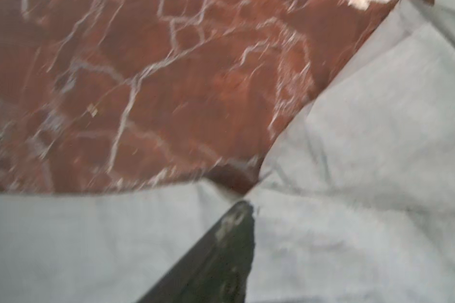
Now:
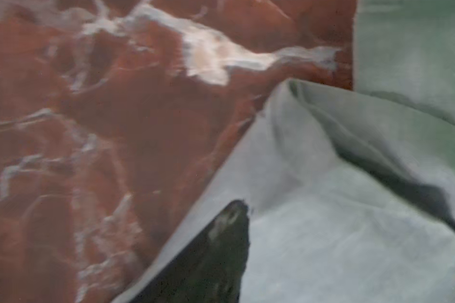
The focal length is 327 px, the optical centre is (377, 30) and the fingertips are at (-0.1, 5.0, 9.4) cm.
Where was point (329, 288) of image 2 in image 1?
[417, 93]
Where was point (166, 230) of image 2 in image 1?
[327, 82]
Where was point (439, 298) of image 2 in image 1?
out of view
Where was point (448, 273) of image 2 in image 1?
out of view
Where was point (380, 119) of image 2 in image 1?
[447, 21]
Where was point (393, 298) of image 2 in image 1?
[448, 105]
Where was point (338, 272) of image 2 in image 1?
[422, 83]
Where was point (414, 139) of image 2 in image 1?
out of view
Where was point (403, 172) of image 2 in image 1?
out of view
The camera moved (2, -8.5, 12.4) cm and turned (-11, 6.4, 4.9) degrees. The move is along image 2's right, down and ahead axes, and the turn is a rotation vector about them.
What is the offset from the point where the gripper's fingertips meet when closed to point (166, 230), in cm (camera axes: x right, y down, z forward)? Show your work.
Same point in image 1: (327, 82)
Lens distortion: small
Corrected for the turn = (327, 82) rotated by (11, -6.4, -4.9) degrees = (292, 25)
Shift in y = 25 - 230 = -205 px
Pixels from centre = 25 - 30 = -5 px
Depth = (focal length * move down - pixels from centre * move ahead) / shift = (327 * (-8.5) - (-5) * 12.4) / (-205) = (-2779.5 - (-62)) / (-205) = -2717.5 / (-205) = 13.3 cm
Right of the camera: about -8.6 cm
Down from the camera: about 7.7 cm
Offset = (right, down, depth) - fingertips = (-8.6, 7.7, 13.3) - (-0.1, 5.0, 9.4) = (-8.5, 2.7, 3.9) cm
Between the fingers? no
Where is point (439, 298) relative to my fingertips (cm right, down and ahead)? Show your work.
Same point in image 1: out of view, so can't triangulate
Depth: about 11.4 cm
Right of the camera: about 2.2 cm
Down from the camera: about 8.8 cm
Offset = (right, down, depth) - fingertips = (2.2, 8.8, 11.4) - (-0.1, 5.0, 9.4) = (2.3, 3.8, 2.0) cm
Between the fingers? no
